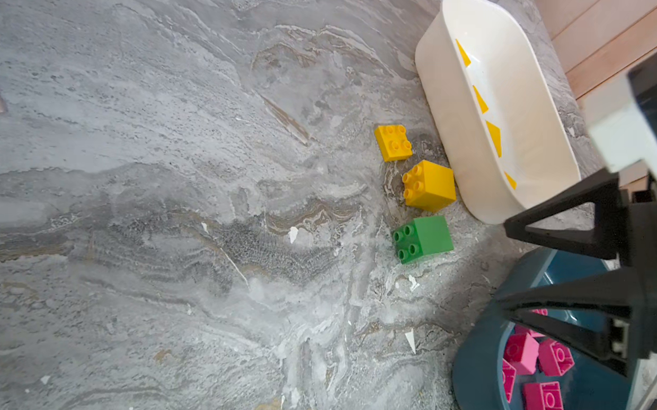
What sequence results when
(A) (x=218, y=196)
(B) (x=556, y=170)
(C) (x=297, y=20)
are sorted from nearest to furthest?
(A) (x=218, y=196), (C) (x=297, y=20), (B) (x=556, y=170)

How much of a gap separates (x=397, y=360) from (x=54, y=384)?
0.710 ft

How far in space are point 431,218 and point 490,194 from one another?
3.11 inches

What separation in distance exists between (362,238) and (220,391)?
15.4cm

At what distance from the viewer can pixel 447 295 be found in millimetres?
327

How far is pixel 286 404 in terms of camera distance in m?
0.234

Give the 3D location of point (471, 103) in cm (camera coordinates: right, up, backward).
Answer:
(14.1, 9.1, -34.5)

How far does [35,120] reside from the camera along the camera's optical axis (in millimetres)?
242

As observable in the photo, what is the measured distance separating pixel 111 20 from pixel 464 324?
1.186 ft

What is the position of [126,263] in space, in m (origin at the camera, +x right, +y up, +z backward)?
(-0.118, -0.035, -0.231)

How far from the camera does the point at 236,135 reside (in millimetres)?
295

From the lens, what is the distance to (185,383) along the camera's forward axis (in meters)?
0.217

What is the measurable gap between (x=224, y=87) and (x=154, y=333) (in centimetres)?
17.9

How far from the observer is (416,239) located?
0.299 metres

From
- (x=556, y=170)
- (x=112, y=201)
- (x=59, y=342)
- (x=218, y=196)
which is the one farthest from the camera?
(x=556, y=170)

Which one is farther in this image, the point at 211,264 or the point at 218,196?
the point at 218,196

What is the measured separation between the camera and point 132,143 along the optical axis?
260mm

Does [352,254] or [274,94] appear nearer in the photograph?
[352,254]

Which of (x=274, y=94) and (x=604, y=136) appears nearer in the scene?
(x=604, y=136)

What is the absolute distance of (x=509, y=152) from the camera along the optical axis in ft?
1.505

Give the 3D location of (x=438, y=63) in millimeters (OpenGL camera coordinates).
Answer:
(119, 137, -382)

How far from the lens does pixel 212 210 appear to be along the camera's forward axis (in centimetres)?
26.4

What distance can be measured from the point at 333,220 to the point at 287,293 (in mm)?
71
